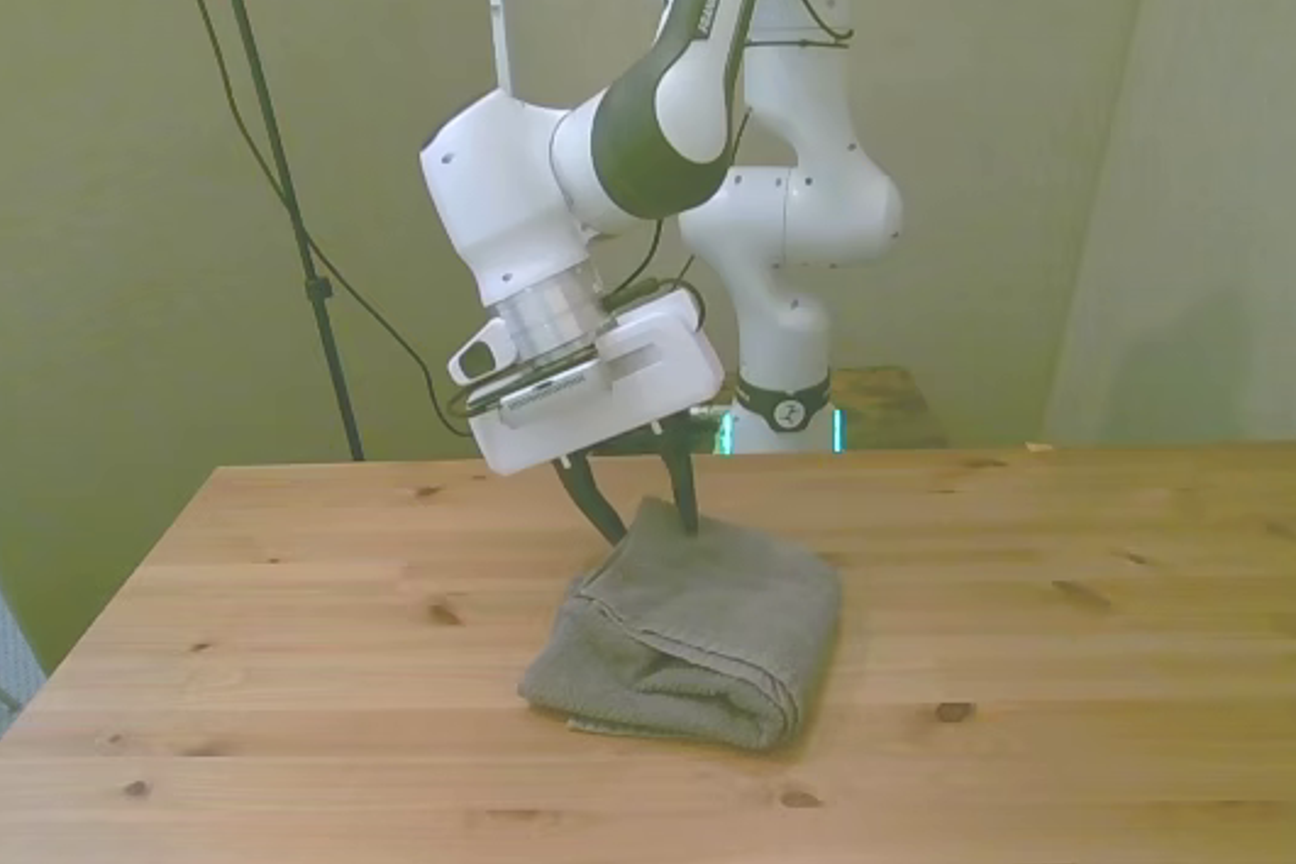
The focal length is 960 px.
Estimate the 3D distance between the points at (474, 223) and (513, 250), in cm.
3.1
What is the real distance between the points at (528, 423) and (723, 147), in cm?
24.4
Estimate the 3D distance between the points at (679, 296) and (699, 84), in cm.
13.8
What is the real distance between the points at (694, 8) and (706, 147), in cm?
10.2
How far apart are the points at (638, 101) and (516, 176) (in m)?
0.096
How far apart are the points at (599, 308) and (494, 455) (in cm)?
14.8
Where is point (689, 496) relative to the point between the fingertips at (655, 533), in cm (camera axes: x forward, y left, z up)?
-2.7, -2.6, 2.9
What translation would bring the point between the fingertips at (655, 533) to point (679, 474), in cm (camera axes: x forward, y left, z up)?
-4.0, -1.8, 4.5
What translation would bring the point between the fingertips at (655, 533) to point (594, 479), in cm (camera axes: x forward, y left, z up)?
-0.2, 4.9, 4.3
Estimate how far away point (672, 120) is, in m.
0.620
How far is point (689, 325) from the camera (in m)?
0.688
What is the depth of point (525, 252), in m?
0.665
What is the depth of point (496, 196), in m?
0.650
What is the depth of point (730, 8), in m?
0.674
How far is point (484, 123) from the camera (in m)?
0.644
